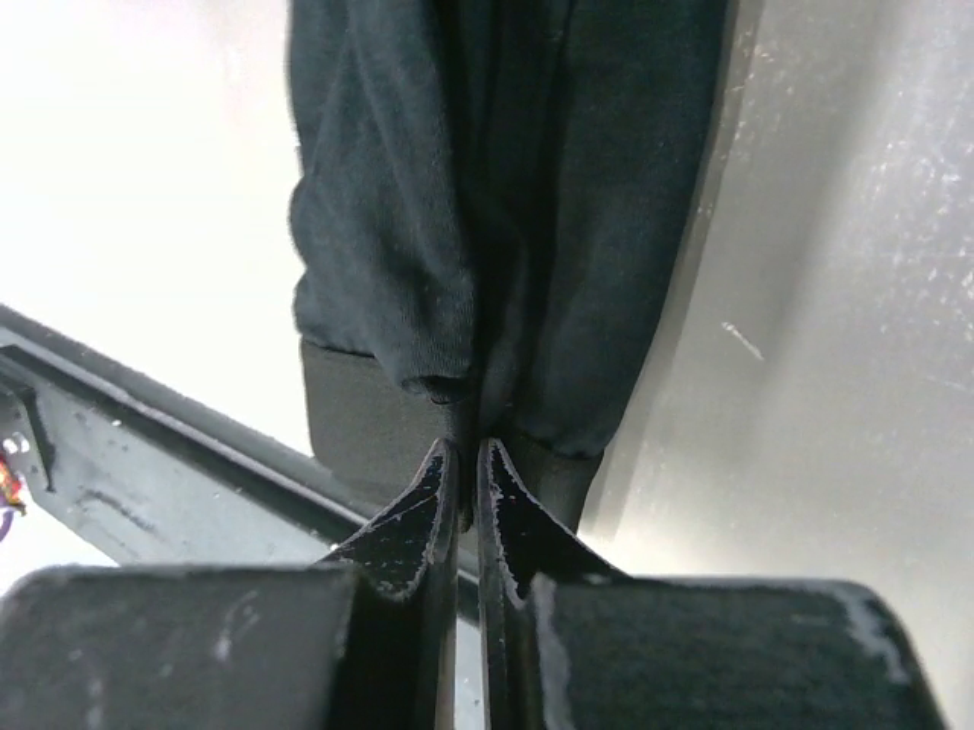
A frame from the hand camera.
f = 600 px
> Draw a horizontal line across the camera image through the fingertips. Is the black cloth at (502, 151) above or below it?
above
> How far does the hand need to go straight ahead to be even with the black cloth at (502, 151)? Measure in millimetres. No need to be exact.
39
